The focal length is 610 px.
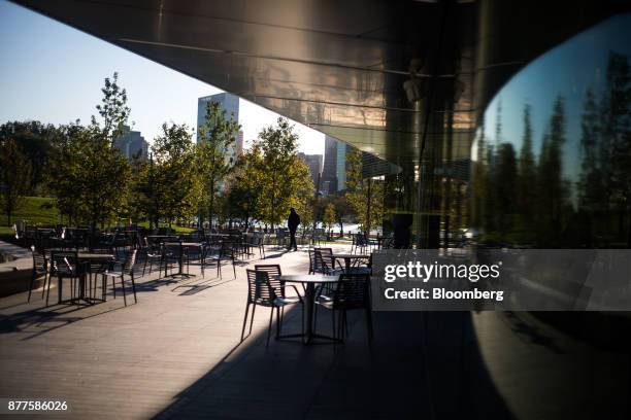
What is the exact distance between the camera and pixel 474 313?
2172mm

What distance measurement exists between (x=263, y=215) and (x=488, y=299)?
95.0 ft

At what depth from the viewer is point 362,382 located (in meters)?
5.54

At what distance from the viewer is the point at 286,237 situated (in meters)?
29.2

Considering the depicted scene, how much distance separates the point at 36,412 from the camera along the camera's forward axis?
441cm

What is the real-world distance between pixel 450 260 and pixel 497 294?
1045 mm

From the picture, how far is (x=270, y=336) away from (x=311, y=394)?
104 inches

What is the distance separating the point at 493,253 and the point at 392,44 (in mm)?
4493

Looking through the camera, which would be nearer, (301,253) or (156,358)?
(156,358)

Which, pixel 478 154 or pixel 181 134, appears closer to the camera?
pixel 478 154

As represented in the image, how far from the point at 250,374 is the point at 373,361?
1424mm

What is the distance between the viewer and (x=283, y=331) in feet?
26.5

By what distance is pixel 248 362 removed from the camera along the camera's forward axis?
20.3 feet

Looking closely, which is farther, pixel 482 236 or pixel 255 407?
pixel 255 407

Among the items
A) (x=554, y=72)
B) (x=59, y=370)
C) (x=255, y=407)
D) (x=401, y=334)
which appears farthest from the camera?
(x=401, y=334)

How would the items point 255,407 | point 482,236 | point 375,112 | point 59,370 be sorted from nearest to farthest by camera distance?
1. point 482,236
2. point 255,407
3. point 59,370
4. point 375,112

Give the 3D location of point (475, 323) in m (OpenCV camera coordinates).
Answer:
(0.57, 0.41, 2.17)

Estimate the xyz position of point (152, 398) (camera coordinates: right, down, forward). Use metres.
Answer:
(-1.29, 1.50, 4.81)

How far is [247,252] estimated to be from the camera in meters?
20.7

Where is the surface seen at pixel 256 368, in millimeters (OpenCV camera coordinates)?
(-583, 1555, 5973)

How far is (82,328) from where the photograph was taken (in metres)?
7.68

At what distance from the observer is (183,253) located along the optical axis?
14039 mm

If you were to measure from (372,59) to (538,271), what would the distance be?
19.0 feet
